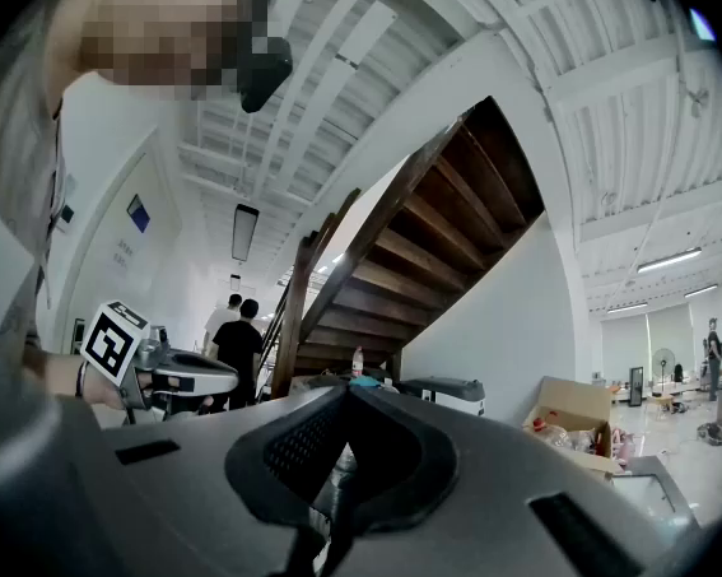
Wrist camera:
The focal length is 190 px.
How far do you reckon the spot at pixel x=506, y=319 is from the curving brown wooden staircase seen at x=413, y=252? 1.03 metres.
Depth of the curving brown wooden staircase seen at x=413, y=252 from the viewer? 1.34 metres.
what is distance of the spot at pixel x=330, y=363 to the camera 2.10 metres.
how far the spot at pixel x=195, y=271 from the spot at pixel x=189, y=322 0.94 metres.
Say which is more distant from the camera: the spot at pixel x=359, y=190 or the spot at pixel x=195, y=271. The spot at pixel x=195, y=271.
